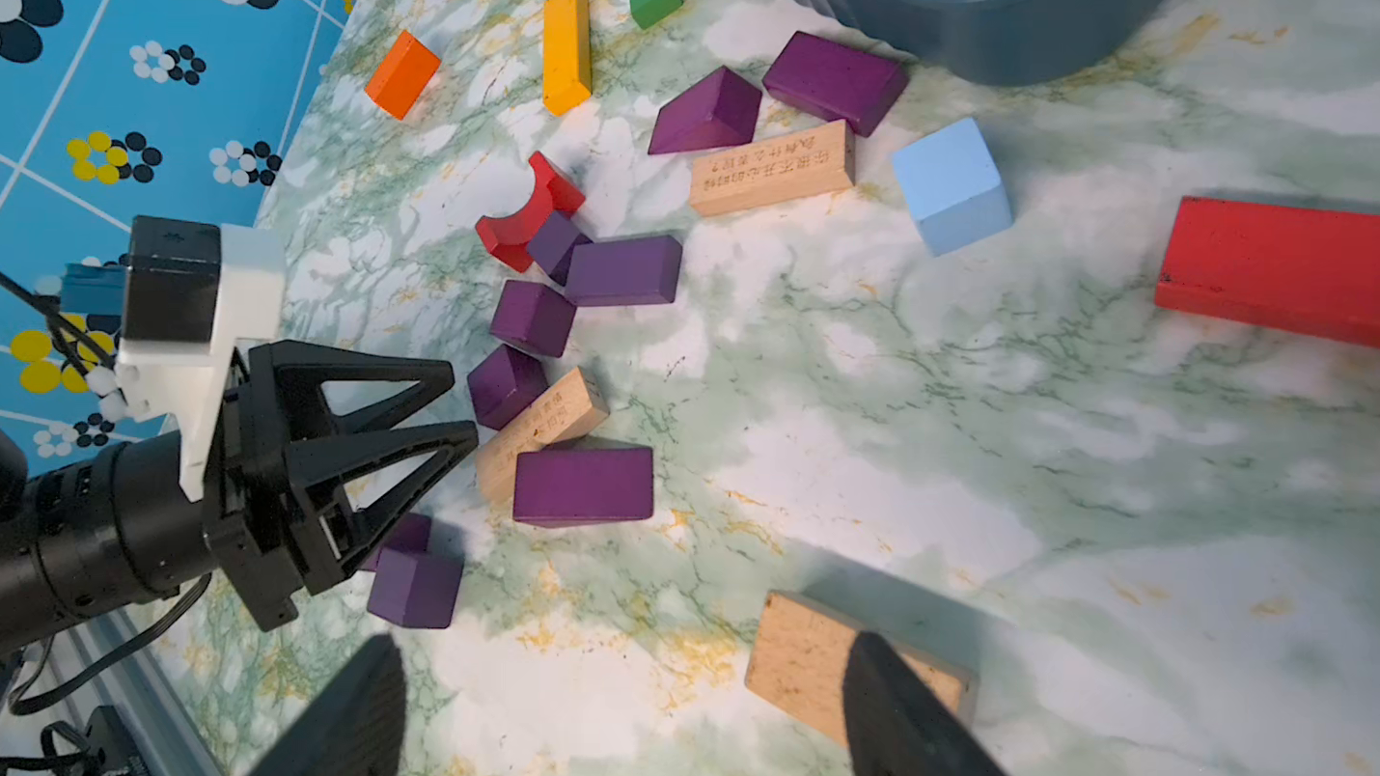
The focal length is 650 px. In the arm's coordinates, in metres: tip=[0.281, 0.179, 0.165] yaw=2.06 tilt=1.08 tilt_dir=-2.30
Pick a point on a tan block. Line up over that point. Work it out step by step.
Tan block: at (798, 655)
Going straight down, the gripper lands at: (875, 682)
Gap right in the picture ≈ -0.014 m
Gap up in the picture ≈ 0.006 m
Picture right, in the arm's axes = (cos(yaw), sin(yaw)) = (cos(2.06), sin(2.06)) = (-0.470, 0.883)
Picture up, in the arm's axes = (-sin(yaw), cos(yaw)) = (-0.883, -0.470)
Move = gap right × picture right + gap up × picture up = -0.014 × (-0.470, 0.883) + 0.006 × (-0.883, -0.470) = (0.001, -0.015) m
New position = tip + move = (0.281, 0.179) + (0.001, -0.015) = (0.282, 0.164) m
Distance to move = √(0.001² + (-0.015)²) = 0.015 m
Lined up before moving (within 0.02 m)? 0.015 < 0.02, so yes
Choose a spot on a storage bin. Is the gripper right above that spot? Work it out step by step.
Storage bin: at (1046, 25)
Going straight down, the gripper lands at: (875, 682)
Gap right in the picture ≈ 0.099 m
Gap up in the picture ≈ 0.174 m
Picture right, in the arm's axes = (cos(yaw), sin(yaw)) = (cos(2.06), sin(2.06)) = (-0.470, 0.883)
Picture up, in the arm's axes = (-sin(yaw), cos(yaw)) = (-0.883, -0.470)
Move = gap right × picture right + gap up × picture up = 0.099 × (-0.470, 0.883) + 0.174 × (-0.883, -0.470) = (-0.200, 0.006) m
New position = tip + move = (0.281, 0.179) + (-0.200, 0.006) = (0.081, 0.185) m
Distance to move = √((-0.200)² + 0.006²) = 0.200 m
Lined up (within 0.02 m)? 0.200 ≥ 0.02, so no
